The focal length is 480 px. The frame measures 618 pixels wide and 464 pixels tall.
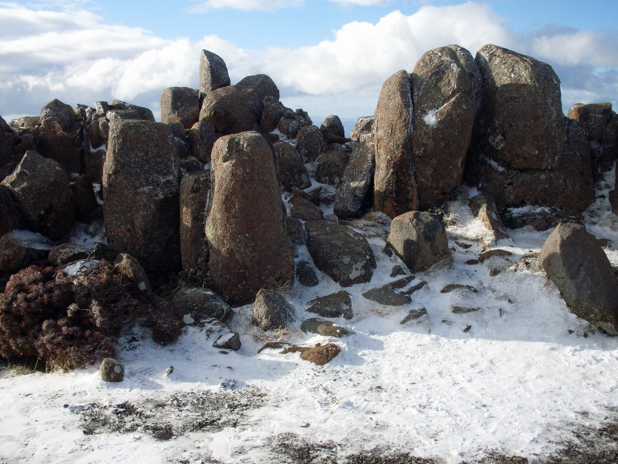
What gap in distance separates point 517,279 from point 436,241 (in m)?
1.73

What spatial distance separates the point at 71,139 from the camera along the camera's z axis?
13.6m

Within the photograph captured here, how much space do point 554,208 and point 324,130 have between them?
28.1 ft

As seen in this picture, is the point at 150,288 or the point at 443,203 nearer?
the point at 150,288

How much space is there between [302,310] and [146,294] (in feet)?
9.54

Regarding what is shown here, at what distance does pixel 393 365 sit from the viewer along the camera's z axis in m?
7.30

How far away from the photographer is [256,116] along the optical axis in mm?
15836

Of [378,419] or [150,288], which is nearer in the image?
[378,419]

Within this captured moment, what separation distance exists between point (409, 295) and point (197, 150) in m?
7.85

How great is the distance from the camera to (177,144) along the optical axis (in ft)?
45.3

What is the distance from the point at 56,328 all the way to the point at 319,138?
32.2 feet

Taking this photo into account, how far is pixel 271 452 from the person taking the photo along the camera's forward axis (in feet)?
17.6

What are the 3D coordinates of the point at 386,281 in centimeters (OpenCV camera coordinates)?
(157, 99, 959)

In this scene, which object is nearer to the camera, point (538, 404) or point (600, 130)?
point (538, 404)

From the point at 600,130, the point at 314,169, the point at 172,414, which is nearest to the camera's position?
the point at 172,414

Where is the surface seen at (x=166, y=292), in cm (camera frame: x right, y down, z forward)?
(-288, 123, 961)

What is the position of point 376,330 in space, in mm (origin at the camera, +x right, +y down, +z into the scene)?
(1173, 1723, 8289)

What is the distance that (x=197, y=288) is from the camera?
903 centimetres

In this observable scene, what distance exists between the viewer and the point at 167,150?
10.5m

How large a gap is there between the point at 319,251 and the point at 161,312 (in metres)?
3.50

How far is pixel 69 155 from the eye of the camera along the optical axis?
44.4ft

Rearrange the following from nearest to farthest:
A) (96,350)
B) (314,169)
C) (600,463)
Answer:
(600,463)
(96,350)
(314,169)

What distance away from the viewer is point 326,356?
7457mm
